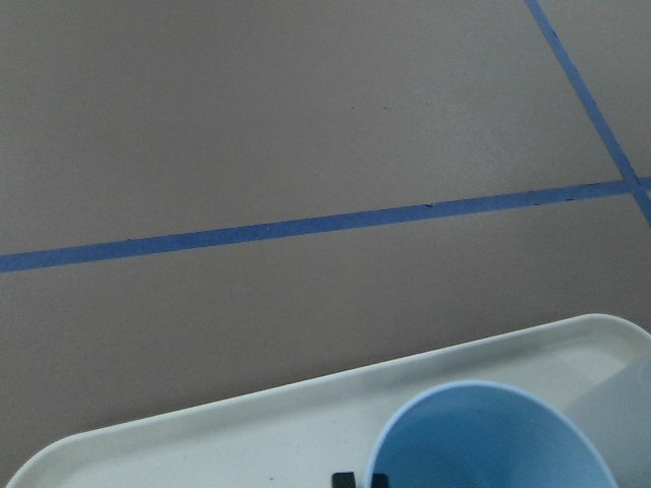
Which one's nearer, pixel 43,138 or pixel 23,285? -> Pixel 23,285
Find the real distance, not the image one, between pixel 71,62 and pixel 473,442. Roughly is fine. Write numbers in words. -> Three hundred twenty millimetres
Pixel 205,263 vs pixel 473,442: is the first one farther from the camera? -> Yes
